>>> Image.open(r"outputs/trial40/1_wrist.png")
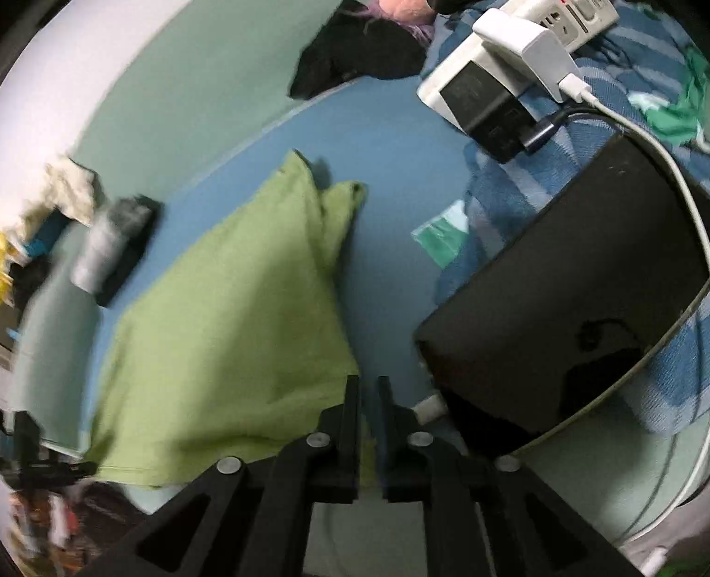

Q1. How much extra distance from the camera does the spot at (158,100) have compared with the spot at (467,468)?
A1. 338 mm

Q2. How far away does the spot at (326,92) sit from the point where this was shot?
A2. 442 mm

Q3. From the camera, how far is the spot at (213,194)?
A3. 468 mm

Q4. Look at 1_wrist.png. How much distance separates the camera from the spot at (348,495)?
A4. 63 mm

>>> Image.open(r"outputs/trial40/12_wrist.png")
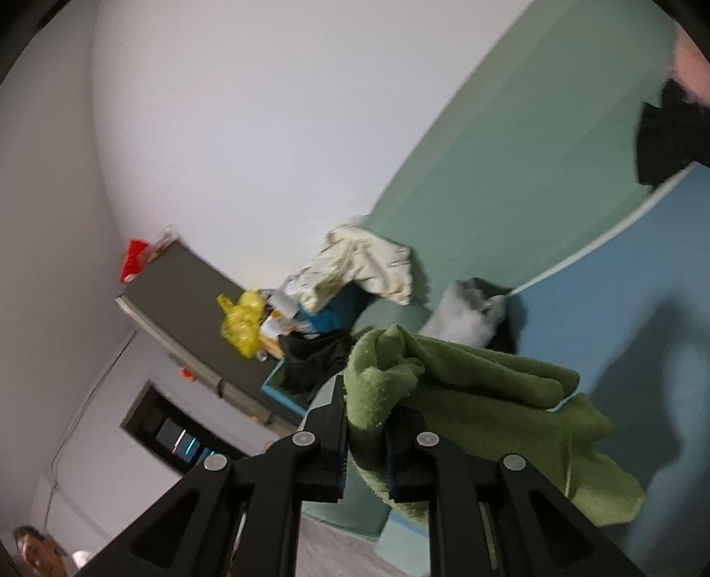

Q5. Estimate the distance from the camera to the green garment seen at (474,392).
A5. 112 mm

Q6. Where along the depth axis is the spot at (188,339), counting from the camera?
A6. 1301 mm

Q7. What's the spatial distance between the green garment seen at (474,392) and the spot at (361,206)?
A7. 731 mm

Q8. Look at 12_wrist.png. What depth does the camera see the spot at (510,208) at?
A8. 544 mm

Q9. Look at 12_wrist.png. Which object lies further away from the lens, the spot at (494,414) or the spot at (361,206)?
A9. the spot at (361,206)

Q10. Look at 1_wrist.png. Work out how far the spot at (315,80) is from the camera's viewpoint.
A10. 429 mm

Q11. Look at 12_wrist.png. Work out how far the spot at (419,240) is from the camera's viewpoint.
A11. 709 mm

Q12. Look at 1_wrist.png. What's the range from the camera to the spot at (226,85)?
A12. 427 mm

